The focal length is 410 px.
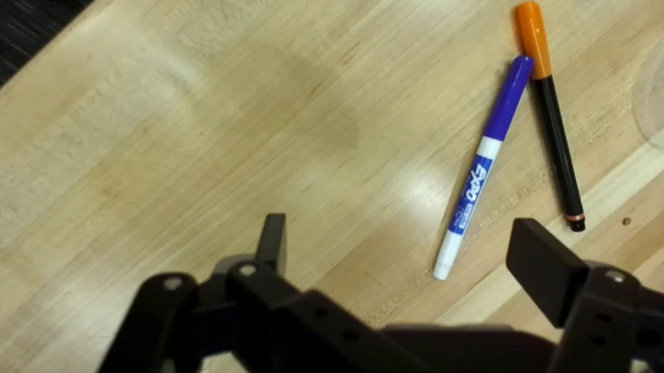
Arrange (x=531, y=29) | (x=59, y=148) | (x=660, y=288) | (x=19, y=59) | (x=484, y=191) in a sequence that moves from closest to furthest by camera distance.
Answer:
1. (x=59, y=148)
2. (x=531, y=29)
3. (x=484, y=191)
4. (x=660, y=288)
5. (x=19, y=59)

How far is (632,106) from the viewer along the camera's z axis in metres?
0.253

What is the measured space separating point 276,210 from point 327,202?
1.14 inches

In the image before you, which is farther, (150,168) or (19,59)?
(19,59)

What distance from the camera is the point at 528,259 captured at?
146mm

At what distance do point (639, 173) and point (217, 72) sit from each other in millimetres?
268

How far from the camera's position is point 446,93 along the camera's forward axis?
8.91 inches

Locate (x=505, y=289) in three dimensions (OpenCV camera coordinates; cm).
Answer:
(11.5, 6.8, 27.3)

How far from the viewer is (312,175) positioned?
0.224 meters

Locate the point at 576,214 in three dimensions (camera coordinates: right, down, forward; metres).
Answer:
(0.151, 0.017, 0.254)

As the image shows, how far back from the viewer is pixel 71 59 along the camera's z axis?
7.44 inches

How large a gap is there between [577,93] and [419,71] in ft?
0.329

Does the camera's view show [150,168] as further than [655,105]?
No

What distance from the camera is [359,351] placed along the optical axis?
0.255ft

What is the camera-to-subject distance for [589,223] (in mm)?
271

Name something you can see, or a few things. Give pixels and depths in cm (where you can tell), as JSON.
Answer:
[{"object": "orange cap", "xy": [535, 43], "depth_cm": 22.1}, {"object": "clear round lid", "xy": [661, 91]}]

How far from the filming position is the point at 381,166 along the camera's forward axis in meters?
0.231

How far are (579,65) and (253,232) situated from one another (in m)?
0.209
